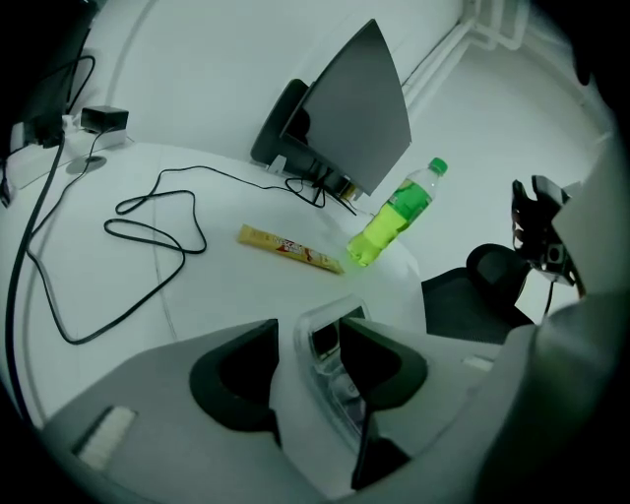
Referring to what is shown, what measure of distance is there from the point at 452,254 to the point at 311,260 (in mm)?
1190

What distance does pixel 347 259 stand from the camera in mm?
279

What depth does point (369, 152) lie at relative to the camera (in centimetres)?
46.1

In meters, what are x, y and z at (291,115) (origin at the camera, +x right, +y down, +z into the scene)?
(-0.044, -0.274, 0.237)

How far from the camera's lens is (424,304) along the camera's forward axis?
1.310ft

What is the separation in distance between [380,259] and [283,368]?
1.233 ft

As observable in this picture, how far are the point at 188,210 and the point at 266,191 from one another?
17.9 centimetres

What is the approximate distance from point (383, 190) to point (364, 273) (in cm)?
97.7

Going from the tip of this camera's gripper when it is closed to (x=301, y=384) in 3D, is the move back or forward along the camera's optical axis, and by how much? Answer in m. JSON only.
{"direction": "back", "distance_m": 0.020}

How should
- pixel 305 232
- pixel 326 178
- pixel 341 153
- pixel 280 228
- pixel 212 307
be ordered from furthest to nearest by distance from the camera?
pixel 326 178
pixel 341 153
pixel 305 232
pixel 280 228
pixel 212 307

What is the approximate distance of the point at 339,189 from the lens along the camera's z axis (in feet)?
2.276

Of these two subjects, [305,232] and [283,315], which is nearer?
[283,315]

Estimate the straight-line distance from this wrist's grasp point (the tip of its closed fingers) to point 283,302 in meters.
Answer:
0.046

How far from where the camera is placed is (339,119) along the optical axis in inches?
11.62

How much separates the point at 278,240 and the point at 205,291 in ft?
0.337

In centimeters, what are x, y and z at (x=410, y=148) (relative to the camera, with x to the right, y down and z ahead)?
(69.1, -73.3, 82.2)

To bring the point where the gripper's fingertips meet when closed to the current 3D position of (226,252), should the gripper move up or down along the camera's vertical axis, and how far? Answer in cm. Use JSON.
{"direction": "up", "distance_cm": 5.2}

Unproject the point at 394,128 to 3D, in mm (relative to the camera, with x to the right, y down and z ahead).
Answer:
(303, -463, 425)

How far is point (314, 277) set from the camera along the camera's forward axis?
187mm

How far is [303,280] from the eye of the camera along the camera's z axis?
0.173m

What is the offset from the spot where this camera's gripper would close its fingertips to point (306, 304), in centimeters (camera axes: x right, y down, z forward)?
(-1.6, 0.3, 4.0)

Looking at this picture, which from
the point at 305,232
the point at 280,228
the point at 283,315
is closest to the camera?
the point at 283,315

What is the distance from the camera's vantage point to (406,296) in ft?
1.066

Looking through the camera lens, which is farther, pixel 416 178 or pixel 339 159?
pixel 339 159

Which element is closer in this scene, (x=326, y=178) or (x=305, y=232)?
(x=305, y=232)

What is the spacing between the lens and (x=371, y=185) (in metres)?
0.668

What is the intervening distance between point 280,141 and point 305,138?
100 mm
